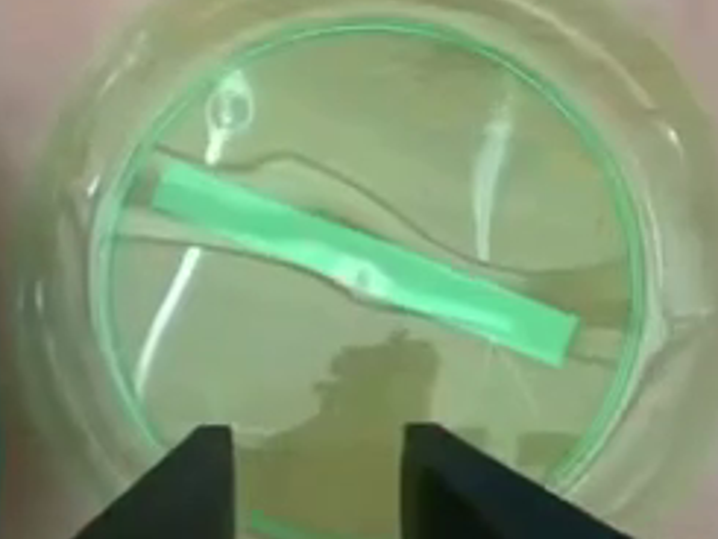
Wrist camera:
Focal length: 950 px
What is the distance between the camera and the small lime plate at pixel column 379, row 265? Looks like 22 centimeters.
need distance the small lime plate at pixel column 379, row 265 to the point at column 540, row 62 ~6 centimeters
Let me know the depth of the point at column 385, row 338. The point at column 385, row 338 sits about 22 centimeters away.
How much distance separates the camera from the point at column 605, row 127? Depth: 23 centimeters.
Estimate depth: the point at column 540, row 62. Maybe 23 centimeters.
What's the distance to the point at column 652, row 393 from the camera position? It's about 22 centimeters away.
